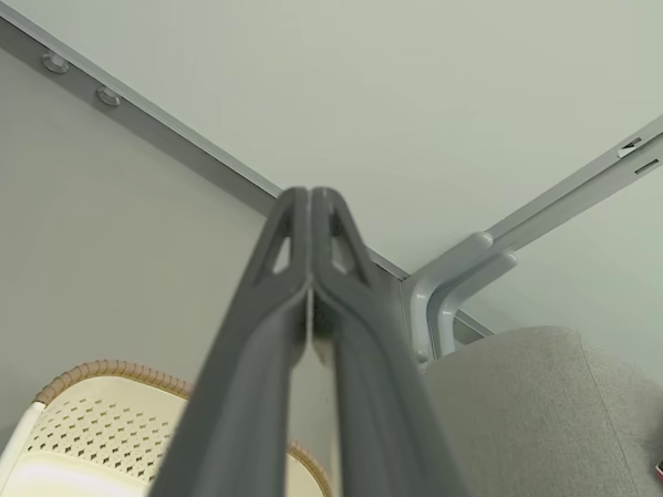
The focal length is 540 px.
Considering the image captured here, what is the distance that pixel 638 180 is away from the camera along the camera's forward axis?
32.43 inches

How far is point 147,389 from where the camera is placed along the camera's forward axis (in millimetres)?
450

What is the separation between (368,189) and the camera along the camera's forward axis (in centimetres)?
83.7

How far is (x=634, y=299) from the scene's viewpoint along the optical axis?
1.016 m

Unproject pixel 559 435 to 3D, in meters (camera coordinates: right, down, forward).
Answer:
(0.233, 0.189, 0.596)

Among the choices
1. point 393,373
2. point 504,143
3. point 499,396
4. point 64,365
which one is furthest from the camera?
point 504,143

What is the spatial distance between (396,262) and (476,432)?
351 millimetres

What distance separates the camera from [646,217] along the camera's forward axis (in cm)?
87.6

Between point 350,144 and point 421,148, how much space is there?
0.334 feet

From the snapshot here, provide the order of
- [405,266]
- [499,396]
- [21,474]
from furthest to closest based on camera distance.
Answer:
[405,266] > [499,396] > [21,474]

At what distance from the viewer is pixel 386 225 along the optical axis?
0.891 meters

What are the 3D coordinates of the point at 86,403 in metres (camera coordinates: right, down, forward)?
(-0.199, 0.126, 0.448)

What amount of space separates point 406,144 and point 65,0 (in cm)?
49.0

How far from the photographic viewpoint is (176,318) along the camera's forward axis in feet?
2.218

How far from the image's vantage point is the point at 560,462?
22.80 inches

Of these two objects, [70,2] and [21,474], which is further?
[70,2]

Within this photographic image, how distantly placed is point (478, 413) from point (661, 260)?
0.497 m

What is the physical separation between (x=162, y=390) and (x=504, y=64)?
555mm

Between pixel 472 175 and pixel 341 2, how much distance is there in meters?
0.332

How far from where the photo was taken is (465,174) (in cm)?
81.4

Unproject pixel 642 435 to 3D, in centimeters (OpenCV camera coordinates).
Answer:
(31.5, 18.8, 59.3)

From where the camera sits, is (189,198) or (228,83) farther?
(189,198)

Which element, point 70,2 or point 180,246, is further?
point 180,246
